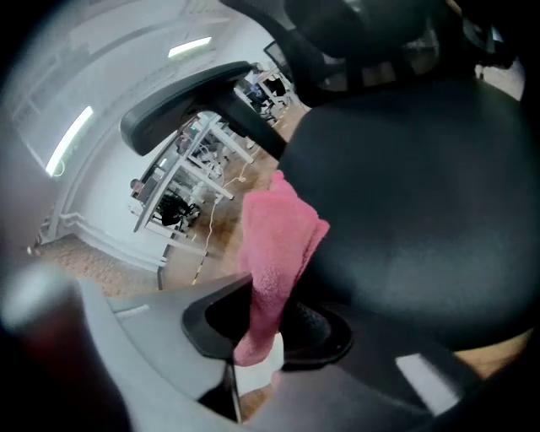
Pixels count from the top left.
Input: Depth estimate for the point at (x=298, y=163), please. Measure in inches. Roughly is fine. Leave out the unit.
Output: 7
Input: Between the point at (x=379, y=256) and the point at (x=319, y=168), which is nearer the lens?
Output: point at (x=379, y=256)
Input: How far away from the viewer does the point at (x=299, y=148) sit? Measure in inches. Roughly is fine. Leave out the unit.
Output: 7
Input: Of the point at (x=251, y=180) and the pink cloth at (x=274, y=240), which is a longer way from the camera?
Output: point at (x=251, y=180)
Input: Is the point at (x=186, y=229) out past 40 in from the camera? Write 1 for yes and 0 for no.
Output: 1
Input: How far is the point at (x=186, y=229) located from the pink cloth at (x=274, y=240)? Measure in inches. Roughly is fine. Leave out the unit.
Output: 102
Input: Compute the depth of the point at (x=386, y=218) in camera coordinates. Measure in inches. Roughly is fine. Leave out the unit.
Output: 3
